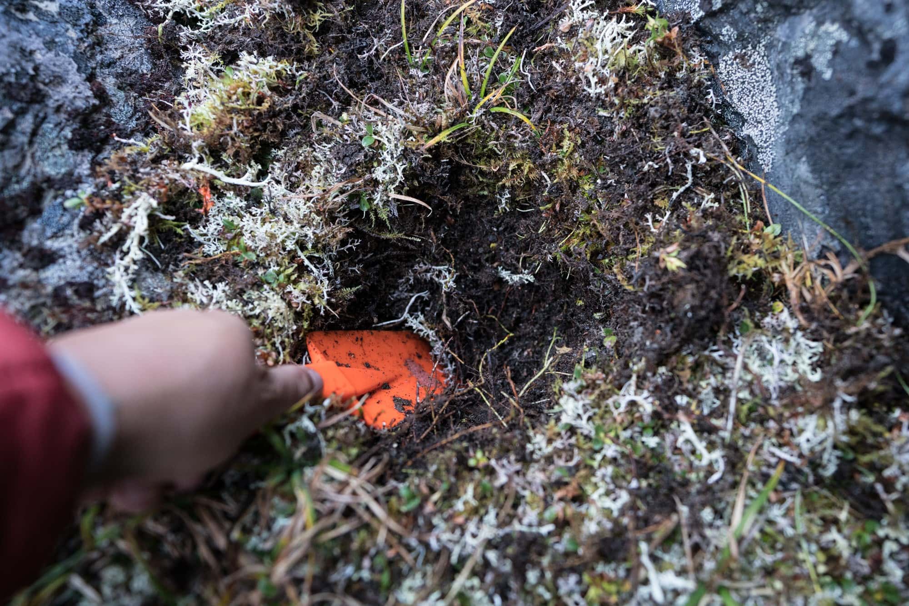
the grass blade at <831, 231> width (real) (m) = 0.003
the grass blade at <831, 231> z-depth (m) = 0.410
